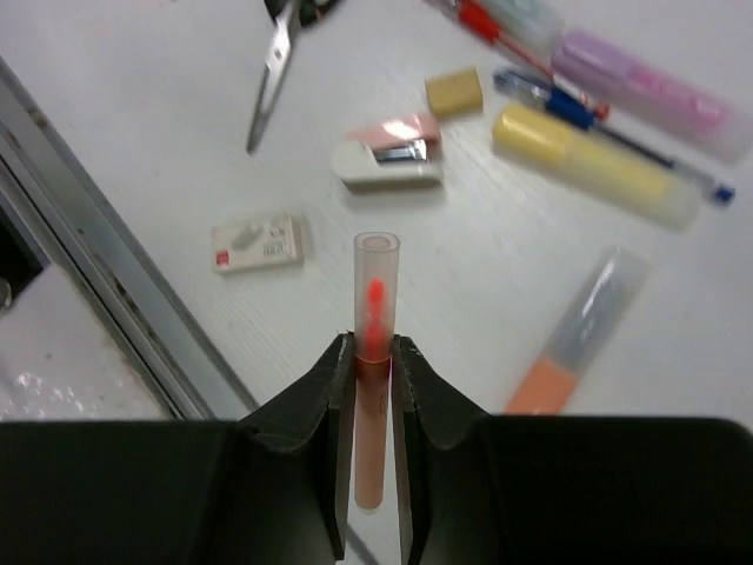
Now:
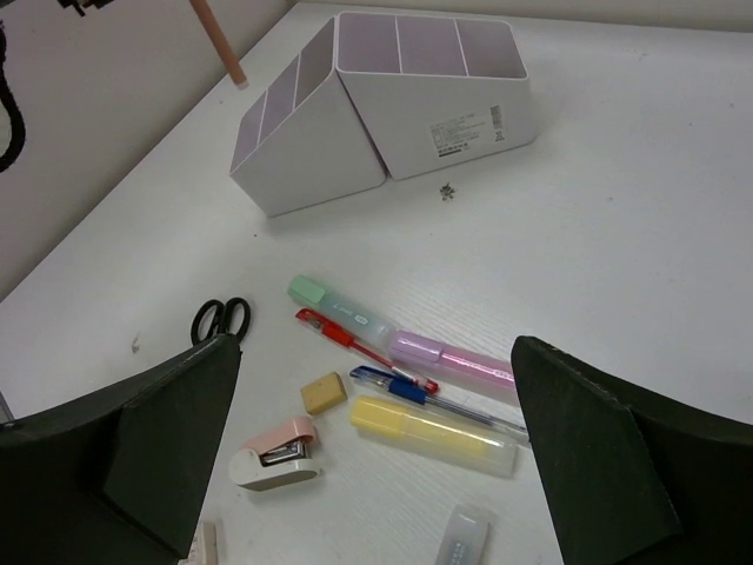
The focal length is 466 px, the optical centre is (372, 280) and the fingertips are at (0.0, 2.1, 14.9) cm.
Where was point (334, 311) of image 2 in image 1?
out of view
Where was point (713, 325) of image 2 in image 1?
out of view
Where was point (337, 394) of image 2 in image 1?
[471, 97]
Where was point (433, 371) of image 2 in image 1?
[607, 90]
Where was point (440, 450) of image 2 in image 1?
[604, 184]
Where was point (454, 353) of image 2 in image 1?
[647, 72]
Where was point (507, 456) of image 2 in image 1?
[687, 205]
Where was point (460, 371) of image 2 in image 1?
[651, 96]
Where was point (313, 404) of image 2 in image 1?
[440, 102]
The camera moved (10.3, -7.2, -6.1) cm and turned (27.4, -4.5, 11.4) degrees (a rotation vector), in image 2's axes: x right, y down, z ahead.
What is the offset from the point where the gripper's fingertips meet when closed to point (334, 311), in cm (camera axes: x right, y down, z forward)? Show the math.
Match in image 1: out of view, so can't triangulate
Depth by eye ≈ 39.6 cm
Right of the camera = (x − centre x) × depth ÷ focal length = (334 − 372) × 39.6 ÷ 466 = -3.2 cm
Down from the camera = (y − centre y) × depth ÷ focal length = (311 − 280) × 39.6 ÷ 466 = 2.6 cm
From the fingertips = (right, down, depth) − fingertips = (-3.2, 2.6, 39.6) − (0.0, 2.1, 14.9) = (-3.2, 0.5, 24.7) cm
Between the fingers? no
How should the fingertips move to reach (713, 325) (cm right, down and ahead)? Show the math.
Match in image 1: out of view, so can't triangulate
Depth by eye ≈ 29.7 cm
Right of the camera ≈ 22.1 cm
Down from the camera ≈ 2.9 cm
From the fingertips = (right, down, depth) − fingertips = (22.1, 2.9, 29.7) − (0.0, 2.1, 14.9) = (22.1, 0.8, 14.8) cm
Between the fingers? no
